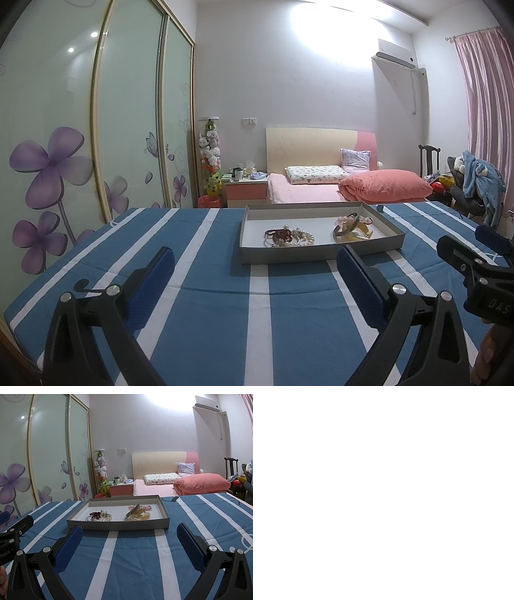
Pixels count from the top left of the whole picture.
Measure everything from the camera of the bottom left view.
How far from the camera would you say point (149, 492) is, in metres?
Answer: ~1.582 m
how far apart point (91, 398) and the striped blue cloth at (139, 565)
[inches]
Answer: ~122.6 in
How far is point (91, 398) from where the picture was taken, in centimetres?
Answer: ~187.1 cm
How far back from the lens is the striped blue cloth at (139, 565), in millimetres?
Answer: ~199 mm
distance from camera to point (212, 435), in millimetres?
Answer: ~1852 mm
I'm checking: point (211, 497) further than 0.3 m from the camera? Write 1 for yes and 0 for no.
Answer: 1
